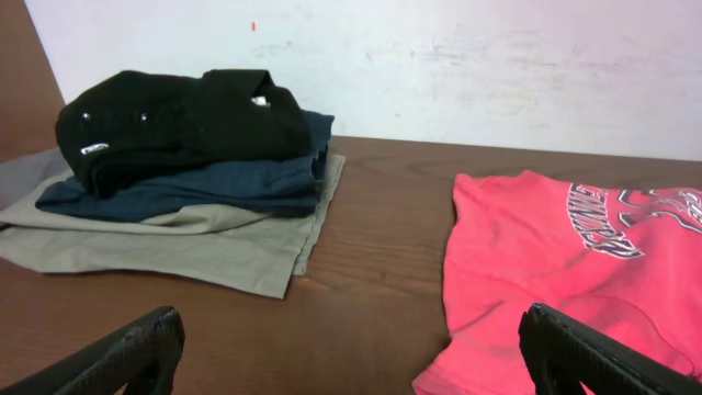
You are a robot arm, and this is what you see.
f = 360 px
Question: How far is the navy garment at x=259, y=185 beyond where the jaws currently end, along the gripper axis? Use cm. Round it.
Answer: 25 cm

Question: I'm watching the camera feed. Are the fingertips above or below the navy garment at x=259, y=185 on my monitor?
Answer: below

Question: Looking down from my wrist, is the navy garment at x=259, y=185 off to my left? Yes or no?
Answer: yes

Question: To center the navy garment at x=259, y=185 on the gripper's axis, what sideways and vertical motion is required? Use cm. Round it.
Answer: left by 9 cm, down by 7 cm

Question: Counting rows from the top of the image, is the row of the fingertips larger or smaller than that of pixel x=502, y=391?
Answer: smaller

